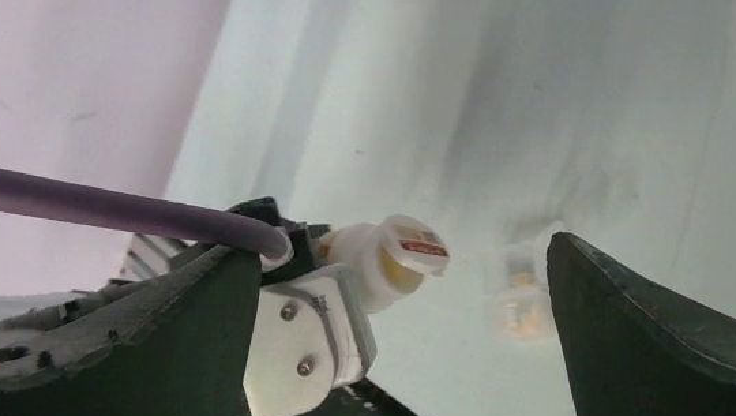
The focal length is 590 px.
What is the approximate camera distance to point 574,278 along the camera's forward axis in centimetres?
12.4

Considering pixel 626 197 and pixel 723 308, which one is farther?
pixel 626 197

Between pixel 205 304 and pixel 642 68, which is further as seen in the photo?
pixel 642 68

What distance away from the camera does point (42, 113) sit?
2.483 ft

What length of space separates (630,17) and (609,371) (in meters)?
0.311

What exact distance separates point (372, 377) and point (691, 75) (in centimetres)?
30.5

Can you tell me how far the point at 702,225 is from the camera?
0.296m

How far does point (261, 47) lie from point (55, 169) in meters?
0.319

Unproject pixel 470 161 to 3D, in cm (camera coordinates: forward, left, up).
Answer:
(42.4, -7.6, 3.4)

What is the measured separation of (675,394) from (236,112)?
2.254 feet

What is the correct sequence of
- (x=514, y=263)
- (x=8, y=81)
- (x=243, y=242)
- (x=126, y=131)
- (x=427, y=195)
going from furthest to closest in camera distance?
(x=126, y=131)
(x=8, y=81)
(x=427, y=195)
(x=514, y=263)
(x=243, y=242)

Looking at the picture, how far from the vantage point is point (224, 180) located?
0.705 meters

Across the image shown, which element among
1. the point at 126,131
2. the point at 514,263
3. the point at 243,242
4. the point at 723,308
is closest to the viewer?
the point at 243,242

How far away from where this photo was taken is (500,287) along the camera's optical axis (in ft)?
1.260

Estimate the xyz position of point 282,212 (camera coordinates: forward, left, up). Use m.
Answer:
(0.597, 0.084, -0.003)

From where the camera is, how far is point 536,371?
353 mm

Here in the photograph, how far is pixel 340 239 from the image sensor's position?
1.048 ft

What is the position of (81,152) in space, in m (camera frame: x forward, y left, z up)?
(0.794, 0.376, 0.075)

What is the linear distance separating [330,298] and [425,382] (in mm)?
232

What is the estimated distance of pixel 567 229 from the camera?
1.164ft

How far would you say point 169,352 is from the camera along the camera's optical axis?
9.3 cm

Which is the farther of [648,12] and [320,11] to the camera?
[320,11]
